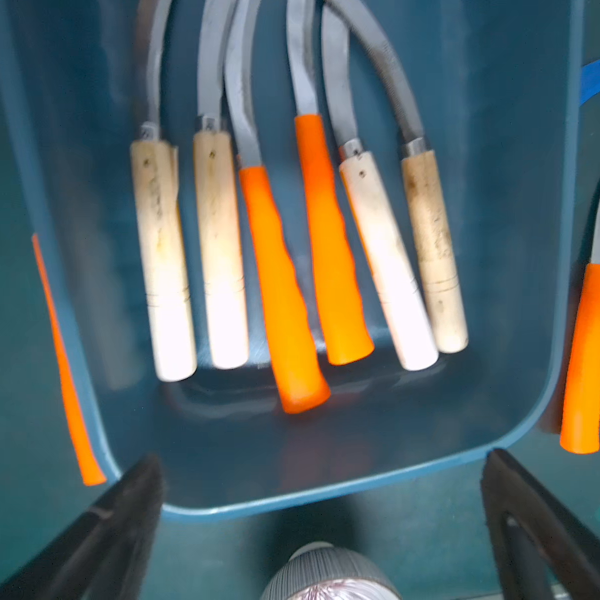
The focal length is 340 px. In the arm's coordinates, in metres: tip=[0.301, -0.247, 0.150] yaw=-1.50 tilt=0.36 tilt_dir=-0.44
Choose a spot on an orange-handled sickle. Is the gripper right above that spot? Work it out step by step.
Orange-handled sickle: pixel (349, 342)
Where the gripper would land: (276, 350)
Error right in the picture ≈ 0.047 m
Error up in the picture ≈ 0.002 m
Picture right, in the arm's axes = (cos(yaw), sin(yaw)) = (cos(-1.50), sin(-1.50)) = (0.071, -0.997)
Picture up, in the arm's axes = (-sin(yaw), cos(yaw)) = (0.997, 0.071)
Move = error right · picture right + error up · picture up = 0.047 · (0.071, -0.997) + 0.002 · (0.997, 0.071) = (0.005, -0.047) m
Target = tip + move = (0.301, -0.247) + (0.005, -0.047) = (0.306, -0.294) m
Distance to move = √(0.005² + (-0.047)²) = 0.047 m
Lined up (within 0.02 m)? 0.047 ≥ 0.02, so no
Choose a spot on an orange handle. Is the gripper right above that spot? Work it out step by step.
Orange handle: pixel (302, 386)
Where the gripper would land: (276, 350)
Error right in the picture ≈ 0.015 m
Error up in the picture ≈ -0.022 m
Picture right, in the arm's axes = (cos(yaw), sin(yaw)) = (cos(-1.50), sin(-1.50)) = (0.071, -0.997)
Picture up, in the arm's axes = (-sin(yaw), cos(yaw)) = (0.997, 0.071)
Move = error right · picture right + error up · picture up = 0.015 · (0.071, -0.997) + (-0.022) · (0.997, 0.071) = (-0.021, -0.017) m
Target = tip + move = (0.301, -0.247) + (-0.021, -0.017) = (0.280, -0.264) m
Distance to move = √((-0.021)² + (-0.017)²) = 0.027 m
Lined up (within 0.02 m)? 0.027 ≥ 0.02, so no
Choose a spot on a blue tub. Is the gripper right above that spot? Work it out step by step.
Blue tub: pixel (489, 55)
Where the gripper would land: (276, 350)
Error right in the picture ≈ 0.117 m
Error up in the picture ≈ 0.156 m
Picture right, in the arm's axes = (cos(yaw), sin(yaw)) = (cos(-1.50), sin(-1.50)) = (0.071, -0.997)
Picture up, in the arm's axes = (-sin(yaw), cos(yaw)) = (0.997, 0.071)
Move = error right · picture right + error up · picture up = 0.117 · (0.071, -0.997) + 0.156 · (0.997, 0.071) = (0.164, -0.106) m
Target = tip + move = (0.301, -0.247) + (0.164, -0.106) = (0.465, -0.353) m
Distance to move = √(0.164² + (-0.106)²) = 0.195 m
Lined up (within 0.02 m)? 0.195 ≥ 0.02, so no
